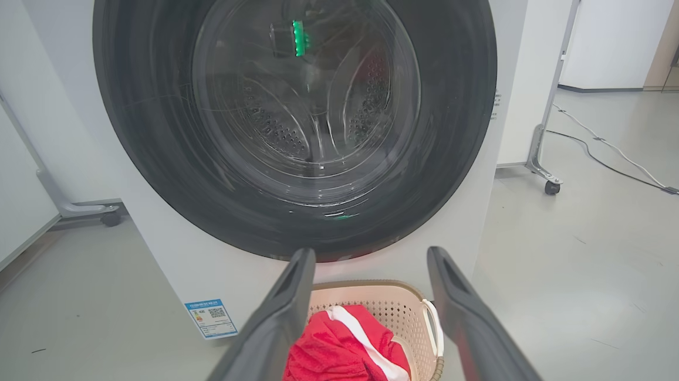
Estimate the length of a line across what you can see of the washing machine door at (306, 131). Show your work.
True size ≈ 46.6 cm
Edge pixels: (115, 131), (485, 131)
Size in the image = 485 − 115 = 370 px
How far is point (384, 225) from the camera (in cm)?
45.5
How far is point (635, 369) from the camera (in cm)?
51.9
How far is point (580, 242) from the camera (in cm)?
86.0
